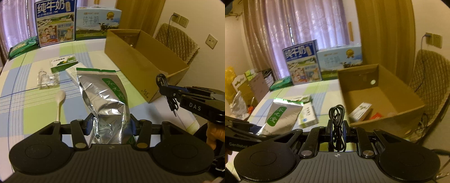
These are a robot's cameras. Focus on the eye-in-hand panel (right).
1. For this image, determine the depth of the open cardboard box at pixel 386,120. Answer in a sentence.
The camera's distance to the open cardboard box at pixel 386,120 comes out to 20.8 centimeters.
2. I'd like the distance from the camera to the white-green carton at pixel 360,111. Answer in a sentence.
In camera coordinates, the white-green carton at pixel 360,111 has a depth of 35.5 centimeters.
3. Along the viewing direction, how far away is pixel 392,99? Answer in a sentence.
The camera is separated from pixel 392,99 by 40.5 centimeters.
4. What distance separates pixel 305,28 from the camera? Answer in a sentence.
Seen from the camera, pixel 305,28 lies at a depth of 127.7 centimeters.
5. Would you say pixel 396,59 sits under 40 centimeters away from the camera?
no
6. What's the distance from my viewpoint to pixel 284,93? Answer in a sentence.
From the viewpoint of this photo, pixel 284,93 is 65.9 centimeters away.
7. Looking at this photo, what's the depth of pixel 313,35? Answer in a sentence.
Seen from the camera, pixel 313,35 lies at a depth of 134.8 centimeters.
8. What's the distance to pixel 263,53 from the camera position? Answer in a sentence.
The range from the camera to pixel 263,53 is 142.5 centimeters.
